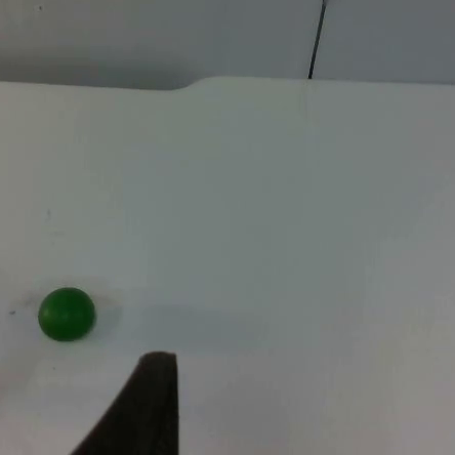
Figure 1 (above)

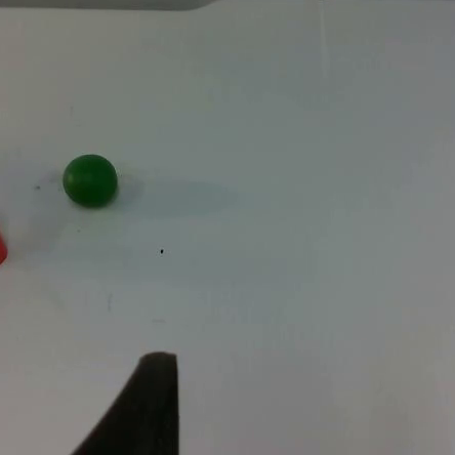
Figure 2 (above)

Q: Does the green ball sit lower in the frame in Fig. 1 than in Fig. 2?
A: Yes.
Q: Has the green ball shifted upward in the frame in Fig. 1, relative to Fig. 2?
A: No.
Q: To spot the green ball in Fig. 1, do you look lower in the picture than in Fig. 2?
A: Yes.
